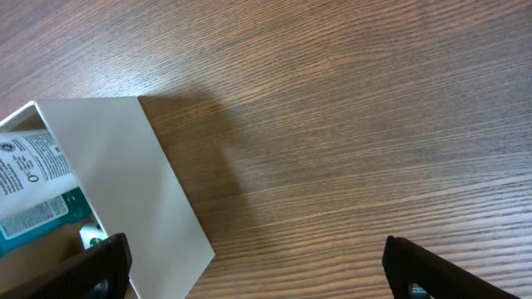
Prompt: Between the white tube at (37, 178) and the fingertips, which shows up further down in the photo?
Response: the fingertips

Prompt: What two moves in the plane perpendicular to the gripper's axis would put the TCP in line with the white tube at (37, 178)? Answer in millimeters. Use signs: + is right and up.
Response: [-157, -24]

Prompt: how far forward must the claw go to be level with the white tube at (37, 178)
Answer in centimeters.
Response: 8.7

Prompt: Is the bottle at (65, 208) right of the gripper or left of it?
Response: left

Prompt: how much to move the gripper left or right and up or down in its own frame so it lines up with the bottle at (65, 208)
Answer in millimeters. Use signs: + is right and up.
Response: [-199, -94]

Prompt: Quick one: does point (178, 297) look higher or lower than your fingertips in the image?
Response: lower

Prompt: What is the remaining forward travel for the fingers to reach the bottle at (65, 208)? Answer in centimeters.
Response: 14.4

